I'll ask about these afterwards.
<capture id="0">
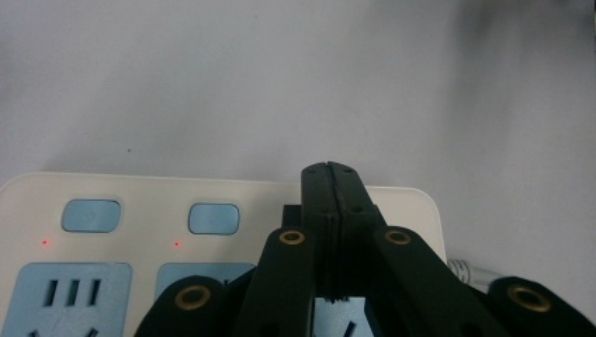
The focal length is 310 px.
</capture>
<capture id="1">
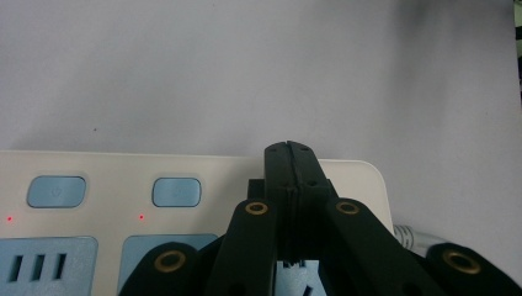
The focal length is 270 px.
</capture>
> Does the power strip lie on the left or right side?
left
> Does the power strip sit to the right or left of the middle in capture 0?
left
